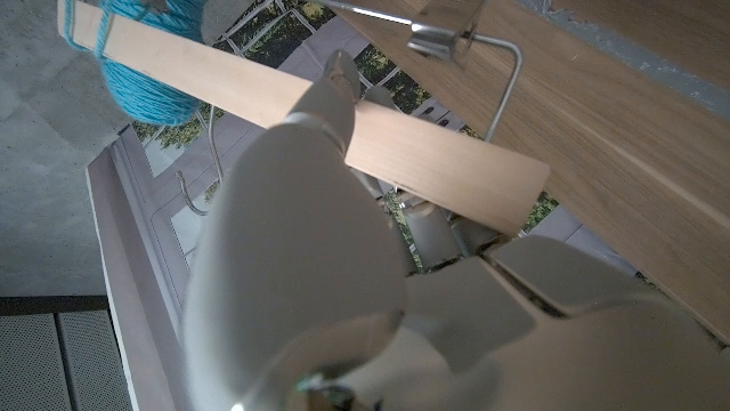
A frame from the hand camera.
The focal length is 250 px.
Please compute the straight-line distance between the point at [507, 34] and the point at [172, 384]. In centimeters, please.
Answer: approx. 83.5 centimeters
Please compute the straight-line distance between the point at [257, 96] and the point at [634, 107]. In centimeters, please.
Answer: approx. 38.3 centimeters
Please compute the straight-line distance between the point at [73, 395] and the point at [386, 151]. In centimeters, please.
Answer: approx. 158.4 centimeters
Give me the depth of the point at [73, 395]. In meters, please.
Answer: approx. 0.996 meters
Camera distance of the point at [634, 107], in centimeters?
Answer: approx. 27.6 centimeters
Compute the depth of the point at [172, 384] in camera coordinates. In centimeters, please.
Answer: approx. 53.7 centimeters
